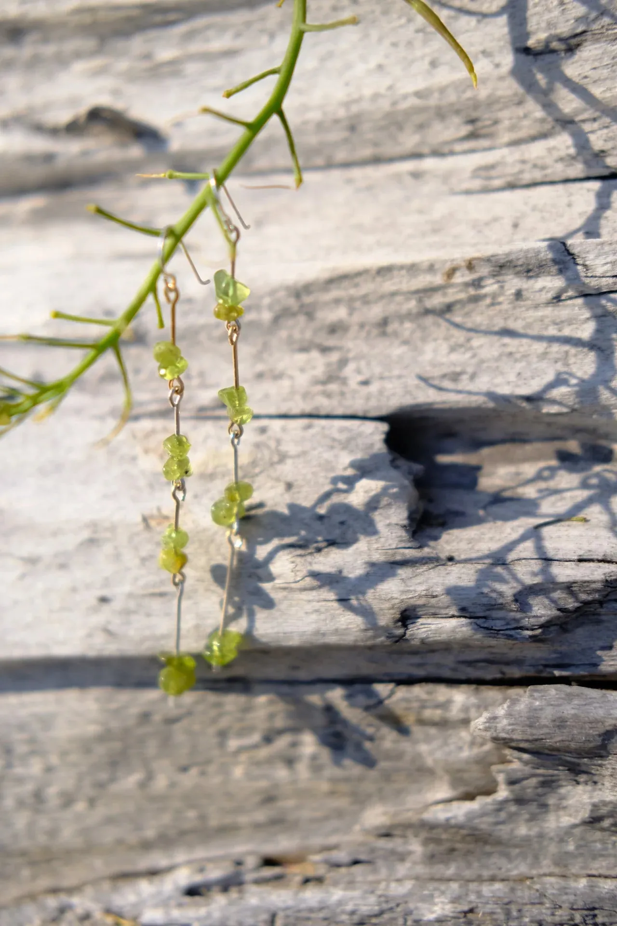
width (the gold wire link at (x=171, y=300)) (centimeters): 0.2
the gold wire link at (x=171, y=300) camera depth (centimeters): 13.0
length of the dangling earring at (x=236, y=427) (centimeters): 8.2
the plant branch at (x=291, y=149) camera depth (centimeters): 12.1
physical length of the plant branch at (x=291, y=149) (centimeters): 1.2
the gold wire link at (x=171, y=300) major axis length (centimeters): 1.1
